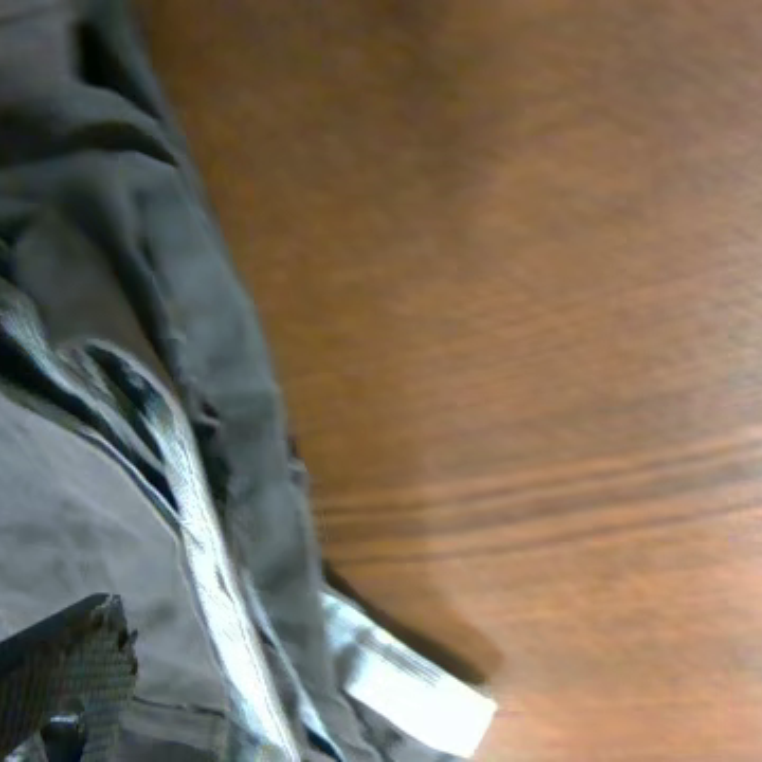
The gripper's remaining advance to be level with the grey cloth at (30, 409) is 9 cm.
The arm's lateral step to align the jaws with the grey cloth is 11 cm left.
